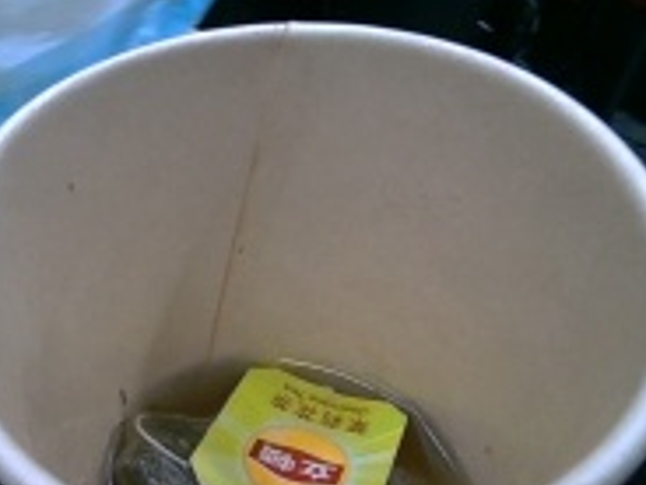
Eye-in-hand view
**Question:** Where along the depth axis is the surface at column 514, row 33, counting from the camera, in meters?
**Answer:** About 2.059 meters.

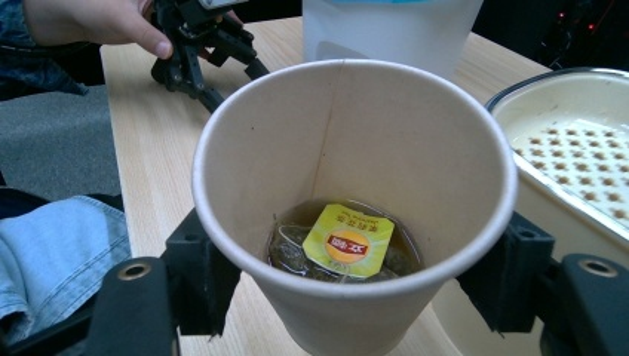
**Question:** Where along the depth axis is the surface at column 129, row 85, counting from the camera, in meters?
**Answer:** About 0.396 meters.

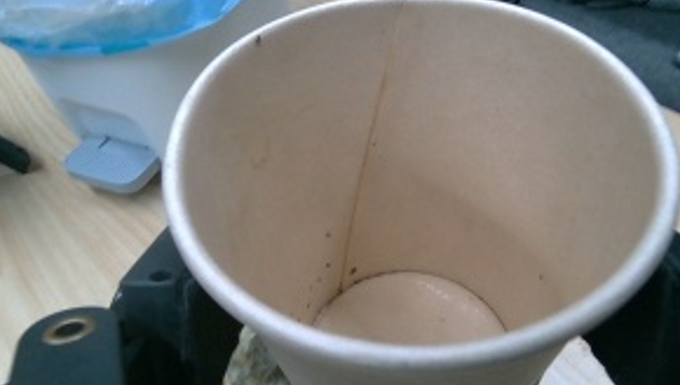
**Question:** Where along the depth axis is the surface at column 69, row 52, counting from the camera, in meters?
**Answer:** About 0.300 meters.

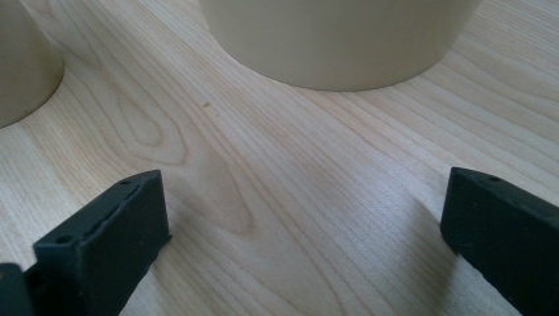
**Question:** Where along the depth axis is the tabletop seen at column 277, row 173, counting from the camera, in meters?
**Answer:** About 0.105 meters.

